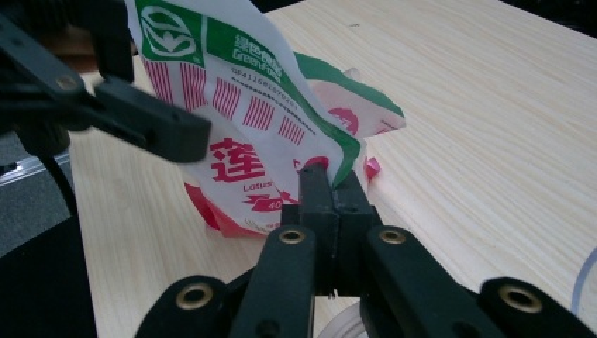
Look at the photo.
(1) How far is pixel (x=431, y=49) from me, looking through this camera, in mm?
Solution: 381 mm
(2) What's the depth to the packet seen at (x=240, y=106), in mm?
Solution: 95 mm
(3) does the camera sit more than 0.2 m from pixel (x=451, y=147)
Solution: yep
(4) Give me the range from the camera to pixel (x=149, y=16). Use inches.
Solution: 4.2 in
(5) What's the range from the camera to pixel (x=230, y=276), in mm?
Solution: 219 mm
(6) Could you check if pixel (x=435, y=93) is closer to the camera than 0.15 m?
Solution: nope
